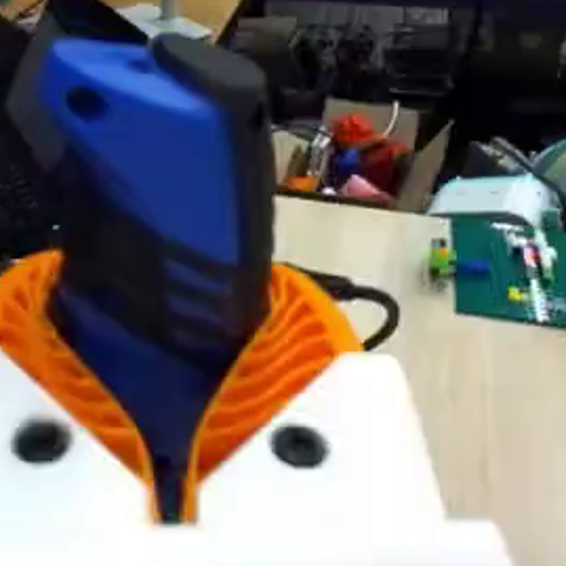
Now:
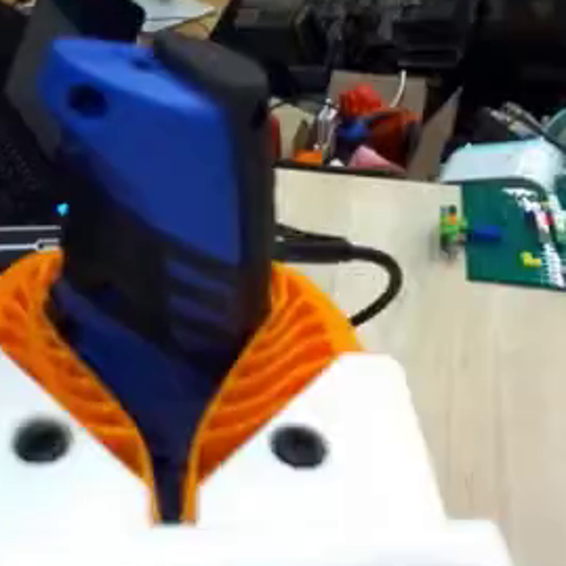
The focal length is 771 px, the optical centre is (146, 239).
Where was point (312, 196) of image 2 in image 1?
[305, 225]
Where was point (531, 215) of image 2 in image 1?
[518, 250]
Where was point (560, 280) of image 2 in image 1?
[546, 316]
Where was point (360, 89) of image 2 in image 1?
[354, 117]
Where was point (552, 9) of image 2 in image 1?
[540, 43]
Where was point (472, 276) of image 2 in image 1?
[460, 310]
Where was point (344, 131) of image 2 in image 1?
[336, 159]
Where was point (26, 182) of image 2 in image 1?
[24, 200]
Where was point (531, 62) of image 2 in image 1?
[519, 94]
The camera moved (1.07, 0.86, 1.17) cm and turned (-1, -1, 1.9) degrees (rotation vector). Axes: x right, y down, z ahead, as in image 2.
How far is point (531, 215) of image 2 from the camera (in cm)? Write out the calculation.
Match in image 1: (518, 250)
Lens distortion: small
Without the rotation = (518, 250) rotated by (1, 1, -1.9) degrees = (535, 224)
Disparity in y = 224 − 215 = 9 px, too small to triangulate
Depth ≈ 77.4 cm
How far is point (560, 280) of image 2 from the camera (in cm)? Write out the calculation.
Match in image 1: (546, 316)
Lens distortion: small
Without the rotation = (546, 316) rotated by (1, 1, -1.9) degrees = (565, 289)
Disparity in y = 289 − 280 = 9 px, too small to triangulate
Depth ≈ 69.2 cm
